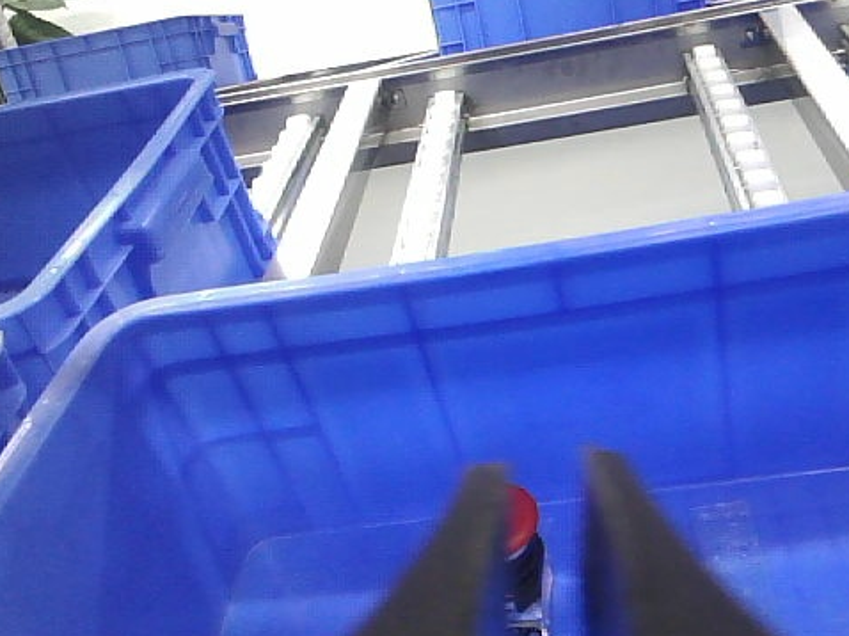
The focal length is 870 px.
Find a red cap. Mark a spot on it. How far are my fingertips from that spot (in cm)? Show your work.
Where the fingertips would meet: at (549, 523), depth ≈ 11.7 cm
Red cap: at (523, 507), depth ≈ 38.2 cm
Forward = object depth − fingertip depth = 38.2 − 11.7 = 26.5 cm
Right of the fingertips ≈ -0.5 cm
Down from the fingertips ≈ 6.6 cm
Total distance = √(forward² + right² + down²) = √(26.5² + (-0.5)² + 6.6²) = 27.3 cm
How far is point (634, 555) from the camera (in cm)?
8.6
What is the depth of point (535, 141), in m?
1.028
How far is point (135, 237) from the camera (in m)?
0.523
